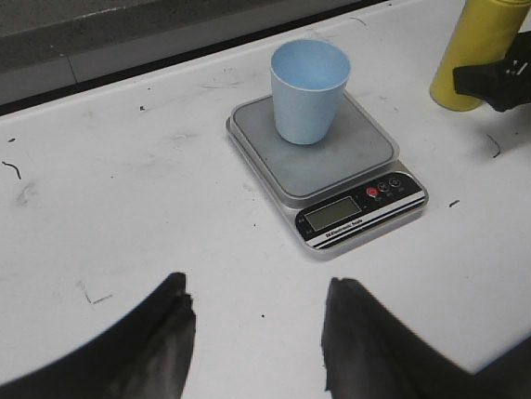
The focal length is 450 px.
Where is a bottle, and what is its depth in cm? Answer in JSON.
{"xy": [487, 27], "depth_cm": 48.1}
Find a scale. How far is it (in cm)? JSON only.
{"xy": [343, 191], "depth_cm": 46.2}
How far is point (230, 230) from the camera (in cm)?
45.5
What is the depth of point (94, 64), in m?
0.556
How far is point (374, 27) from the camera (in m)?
0.676
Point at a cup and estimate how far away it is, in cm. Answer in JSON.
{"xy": [310, 69], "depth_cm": 45.7}
